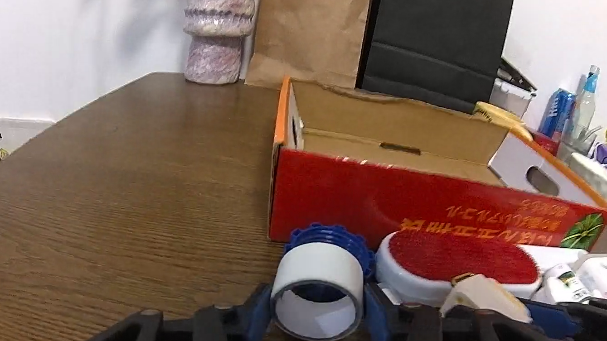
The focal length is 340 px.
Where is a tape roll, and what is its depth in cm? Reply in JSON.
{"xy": [319, 264], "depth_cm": 14.1}
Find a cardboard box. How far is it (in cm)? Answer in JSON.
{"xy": [377, 166], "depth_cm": 20.6}
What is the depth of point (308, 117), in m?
0.416
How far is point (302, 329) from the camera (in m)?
0.157
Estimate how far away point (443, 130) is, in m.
0.434
